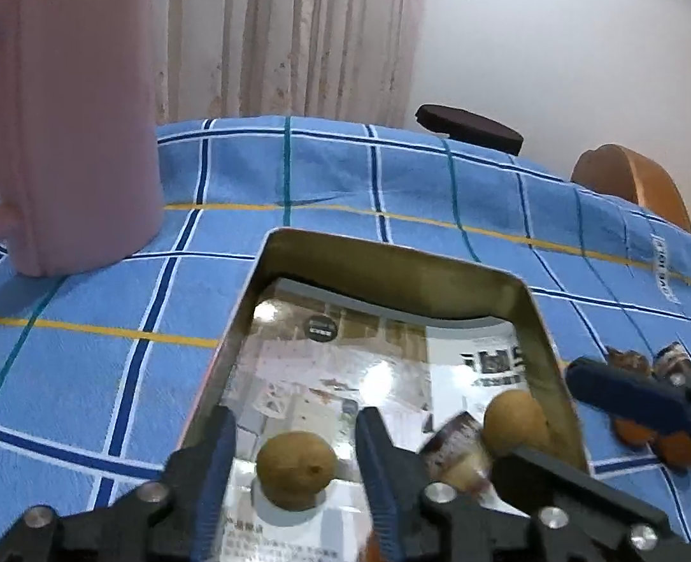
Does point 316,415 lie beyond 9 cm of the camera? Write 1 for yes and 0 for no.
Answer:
1
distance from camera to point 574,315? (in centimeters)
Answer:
That's 28.1 cm.
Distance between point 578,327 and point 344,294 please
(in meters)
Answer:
They're about 0.190 m apart.
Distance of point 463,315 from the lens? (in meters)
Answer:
The camera is 0.234 m from point 463,315.
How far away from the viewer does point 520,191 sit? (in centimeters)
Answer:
Close to 36.8 cm.
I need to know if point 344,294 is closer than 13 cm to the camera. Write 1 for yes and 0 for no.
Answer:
0
